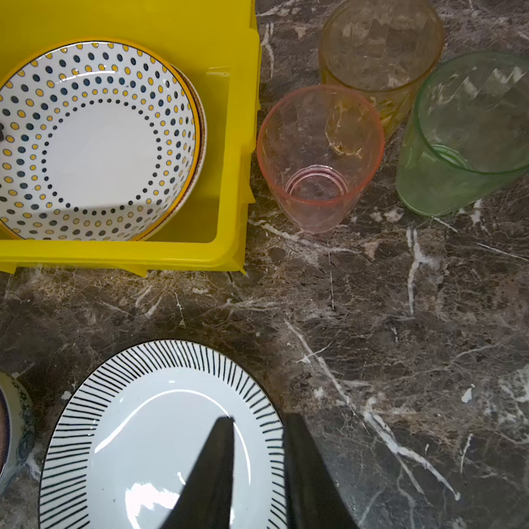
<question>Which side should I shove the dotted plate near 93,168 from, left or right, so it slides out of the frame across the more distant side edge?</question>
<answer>Left</answer>
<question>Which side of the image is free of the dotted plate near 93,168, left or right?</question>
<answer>Right</answer>
